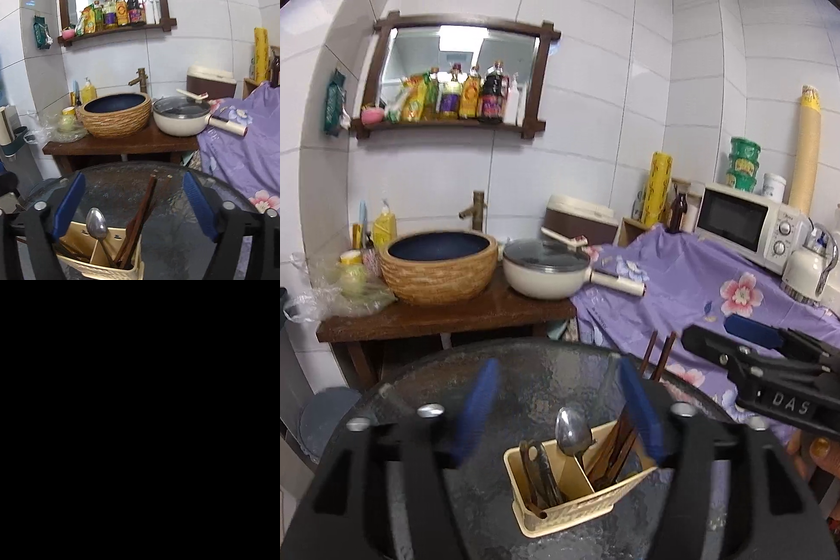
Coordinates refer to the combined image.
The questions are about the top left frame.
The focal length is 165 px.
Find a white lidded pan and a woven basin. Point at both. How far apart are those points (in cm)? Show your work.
White lidded pan: at (180, 119), depth ≈ 67.1 cm
Woven basin: at (117, 114), depth ≈ 71.5 cm
Gap across the image ≈ 27.3 cm
Depth gap = 71.5 - 67.1 = 4.4 cm
Straight-line distance = √(gap across the image² + depth gap²) = √(27.3² + 4.4²) = 27.7 cm
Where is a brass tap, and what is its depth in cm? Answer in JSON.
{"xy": [140, 79], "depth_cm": 96.4}
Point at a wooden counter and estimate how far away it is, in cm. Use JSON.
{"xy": [121, 145], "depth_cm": 74.3}
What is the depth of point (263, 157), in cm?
50.6
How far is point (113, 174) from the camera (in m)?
0.577
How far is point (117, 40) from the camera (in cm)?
96.0
